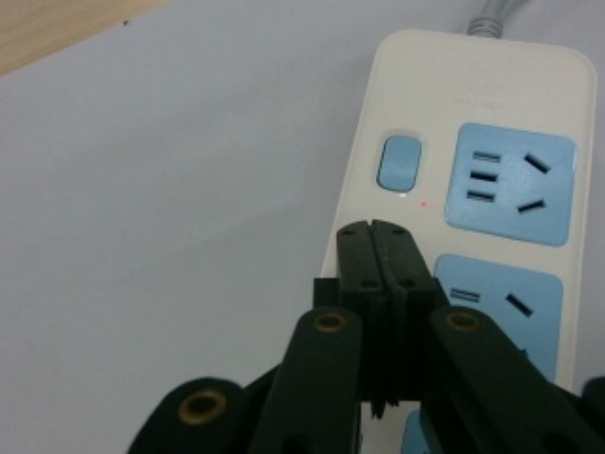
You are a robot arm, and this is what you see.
Let me know the depth of the blue switch button @ 399,163. A rough figure will do. Say it as you would aloud.
Five inches.
For this image, determine the depth of the blue socket @ 511,182. A rough figure will do. Say it as you would aloud.
Four inches.
Please tell me the depth of the point at 137,120 as seen from the camera. A rough figure will do. Say it as you would aloud.
Seven inches.
Is the gap between the camera and the point at 163,222 smaller than 10 inches? Answer yes or no.
Yes.
Depth of the point at 87,341 from the viewer? A rough figure will do. Say it as you would aloud.
Six inches.
What's the range from the camera to the point at 186,265? A rough figure will do. Say it as you would aloud.
Six inches.
